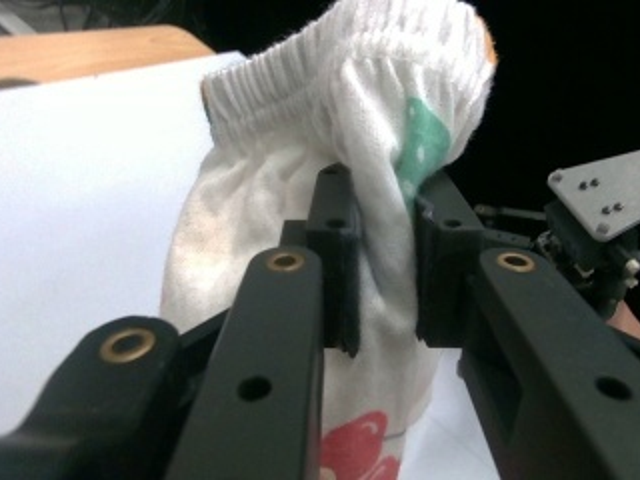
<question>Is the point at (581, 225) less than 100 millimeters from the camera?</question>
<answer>No.</answer>
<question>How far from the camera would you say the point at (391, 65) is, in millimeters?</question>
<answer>97 millimeters.</answer>
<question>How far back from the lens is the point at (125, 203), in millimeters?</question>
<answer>317 millimeters.</answer>
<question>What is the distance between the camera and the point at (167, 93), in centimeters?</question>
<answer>43.0 centimeters.</answer>
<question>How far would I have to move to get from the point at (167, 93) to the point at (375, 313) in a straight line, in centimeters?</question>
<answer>40.4 centimeters.</answer>
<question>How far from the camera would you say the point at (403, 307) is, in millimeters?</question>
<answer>95 millimeters.</answer>
